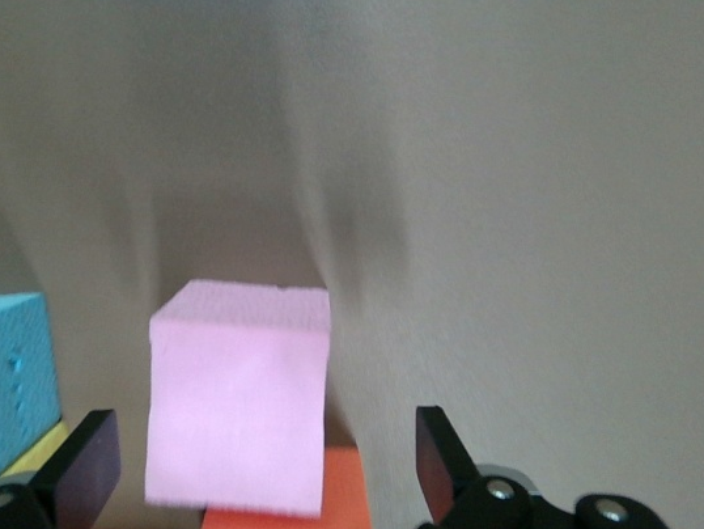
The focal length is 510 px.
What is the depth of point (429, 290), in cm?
22.0
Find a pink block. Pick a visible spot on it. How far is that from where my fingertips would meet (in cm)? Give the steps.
Where the fingertips would meet: pixel (268, 415), depth ~ 16.4 cm
Pink block: pixel (236, 435), depth ~ 16.7 cm
Ahead = object depth - fingertip depth = 16.7 - 16.4 = 0.3 cm
Right of the fingertips ~ -1.1 cm
Down from the fingertips ~ 0.8 cm
Distance = sqrt(ahead**2 + right**2 + down**2) = sqrt(0.3**2 + (-1.1)**2 + 0.8**2) = 1.4 cm
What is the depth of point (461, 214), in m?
0.22
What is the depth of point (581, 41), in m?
0.21
